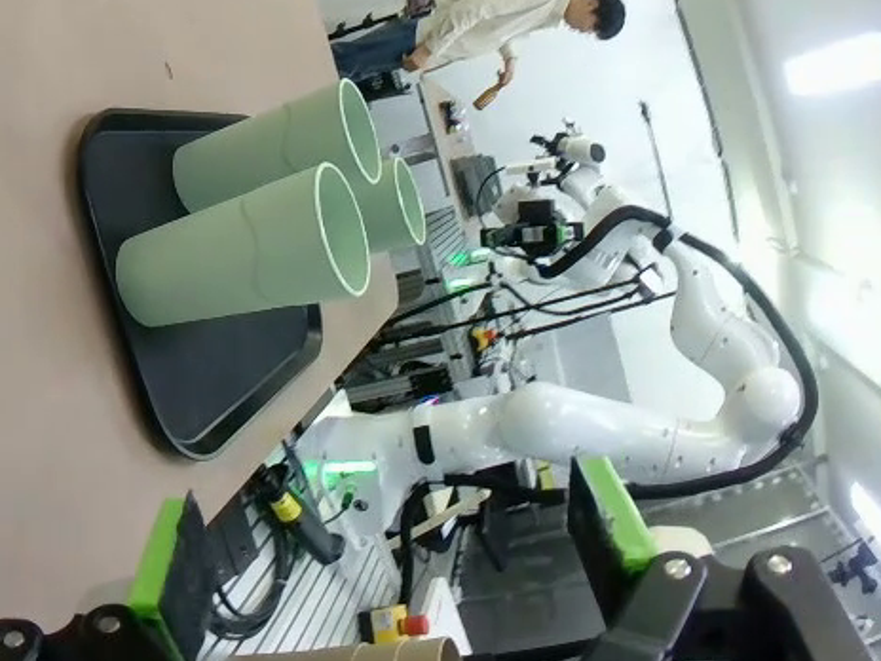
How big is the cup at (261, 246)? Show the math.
True size ≈ 17.1 cm
Endpoints: (115, 279), (362, 225)
Size in pixels = sqrt((362 - 115)^2 + (279 - 225)^2) = 253 px
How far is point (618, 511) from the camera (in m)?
0.106
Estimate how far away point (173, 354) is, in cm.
47.7
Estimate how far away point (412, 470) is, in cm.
93.6
